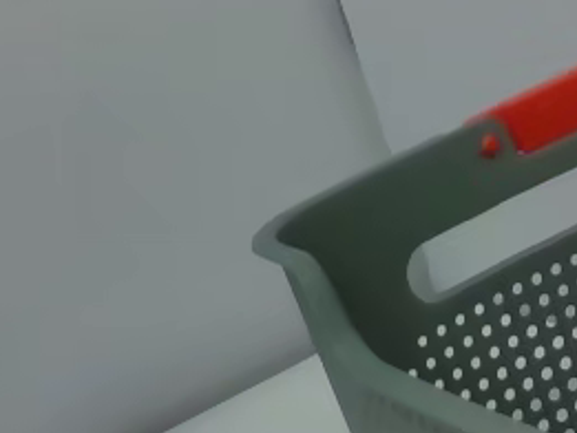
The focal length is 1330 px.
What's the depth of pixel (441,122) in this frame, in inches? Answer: Approximately 35.0 inches.
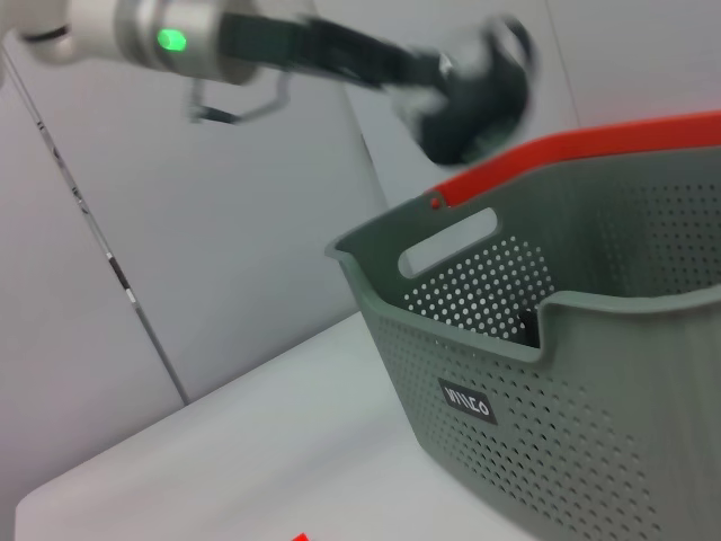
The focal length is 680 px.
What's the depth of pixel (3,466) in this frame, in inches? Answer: Approximately 33.5 inches.
